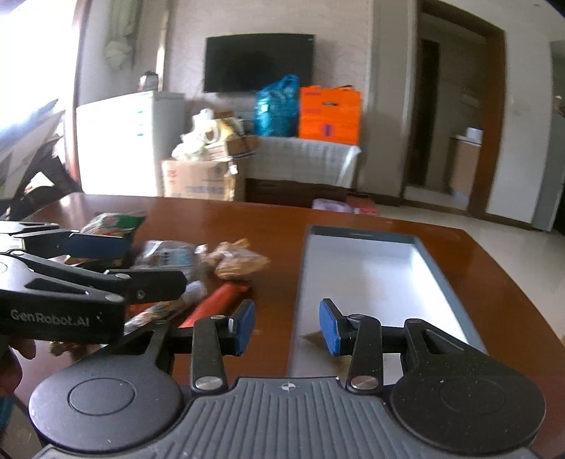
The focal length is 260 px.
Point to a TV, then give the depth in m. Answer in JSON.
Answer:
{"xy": [258, 62], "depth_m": 1.766}

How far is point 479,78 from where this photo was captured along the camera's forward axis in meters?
2.422

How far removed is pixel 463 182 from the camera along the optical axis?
261.5cm

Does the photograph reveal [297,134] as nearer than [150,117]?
No

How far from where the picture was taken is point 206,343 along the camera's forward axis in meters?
0.074

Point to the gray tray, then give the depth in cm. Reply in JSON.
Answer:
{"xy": [429, 261], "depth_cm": 31.1}

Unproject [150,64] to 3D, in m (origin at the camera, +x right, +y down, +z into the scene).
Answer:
(-1.356, -1.735, 1.877)

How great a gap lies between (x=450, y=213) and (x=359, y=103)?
4.867 feet

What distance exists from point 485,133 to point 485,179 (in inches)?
18.95

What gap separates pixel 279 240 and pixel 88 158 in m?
2.200

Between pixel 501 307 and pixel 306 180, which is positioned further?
pixel 306 180

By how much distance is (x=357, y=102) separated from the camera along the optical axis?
4.905 feet

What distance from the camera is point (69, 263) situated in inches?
10.79

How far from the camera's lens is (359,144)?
202.5 centimetres

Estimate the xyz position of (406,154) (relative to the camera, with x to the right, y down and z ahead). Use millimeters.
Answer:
(1002, -735, 1997)

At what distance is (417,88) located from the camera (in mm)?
1740

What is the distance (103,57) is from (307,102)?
2054mm

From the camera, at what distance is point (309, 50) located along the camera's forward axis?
1.674 meters
